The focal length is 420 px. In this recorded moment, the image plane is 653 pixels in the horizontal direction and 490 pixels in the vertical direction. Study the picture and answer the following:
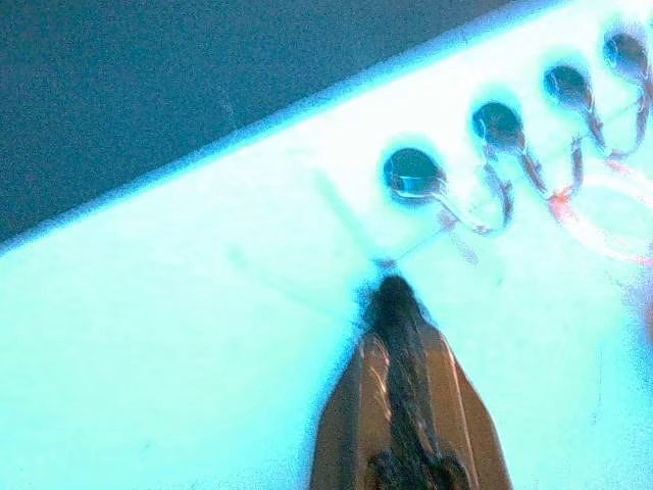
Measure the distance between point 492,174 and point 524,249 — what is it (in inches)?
1.07

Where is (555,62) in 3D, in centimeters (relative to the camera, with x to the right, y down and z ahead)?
(8.8, -7.1, 16.1)

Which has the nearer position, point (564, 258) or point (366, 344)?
point (366, 344)

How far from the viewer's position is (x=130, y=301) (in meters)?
0.106

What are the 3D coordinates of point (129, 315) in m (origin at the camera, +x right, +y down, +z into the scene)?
(-0.051, 0.018, 0.105)

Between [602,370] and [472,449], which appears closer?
[472,449]

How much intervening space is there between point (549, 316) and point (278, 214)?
9.2 cm

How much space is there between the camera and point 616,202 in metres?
0.149

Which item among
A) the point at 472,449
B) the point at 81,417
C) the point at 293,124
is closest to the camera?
the point at 472,449

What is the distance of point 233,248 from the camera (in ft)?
0.372

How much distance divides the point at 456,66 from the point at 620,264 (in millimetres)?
90

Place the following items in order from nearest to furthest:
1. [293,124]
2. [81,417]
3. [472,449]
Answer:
[472,449] → [81,417] → [293,124]

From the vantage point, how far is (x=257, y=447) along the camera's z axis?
101 mm

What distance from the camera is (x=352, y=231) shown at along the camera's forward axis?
12.1 centimetres

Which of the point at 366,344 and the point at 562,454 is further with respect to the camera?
the point at 562,454

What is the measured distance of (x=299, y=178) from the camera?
0.123 metres

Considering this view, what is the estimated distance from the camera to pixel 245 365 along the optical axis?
10.6cm

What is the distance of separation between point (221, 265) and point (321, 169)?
1.62 inches

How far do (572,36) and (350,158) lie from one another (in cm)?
11.5

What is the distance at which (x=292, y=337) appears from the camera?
10.9 cm

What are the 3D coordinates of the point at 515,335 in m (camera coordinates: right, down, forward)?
(0.058, 0.028, 0.128)

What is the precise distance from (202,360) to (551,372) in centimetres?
10.4

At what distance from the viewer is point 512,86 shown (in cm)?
15.3
